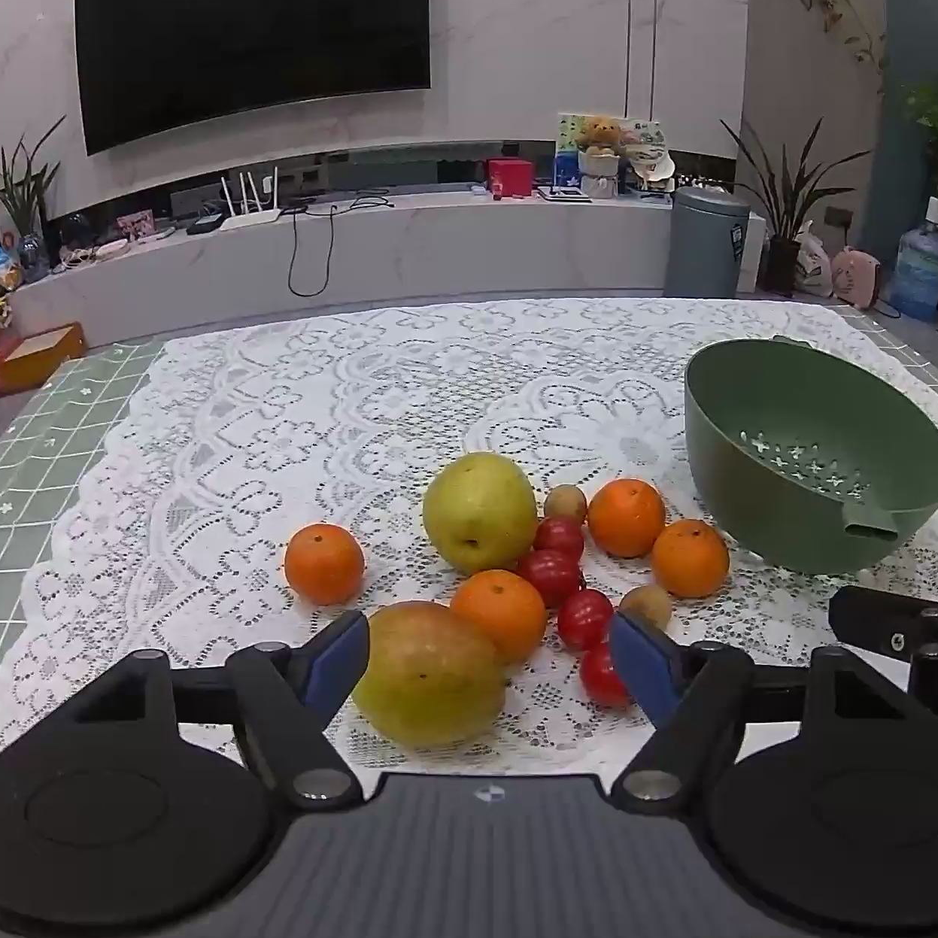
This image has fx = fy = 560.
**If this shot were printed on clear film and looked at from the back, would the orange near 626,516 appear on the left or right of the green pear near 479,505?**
left

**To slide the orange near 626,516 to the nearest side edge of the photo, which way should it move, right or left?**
right

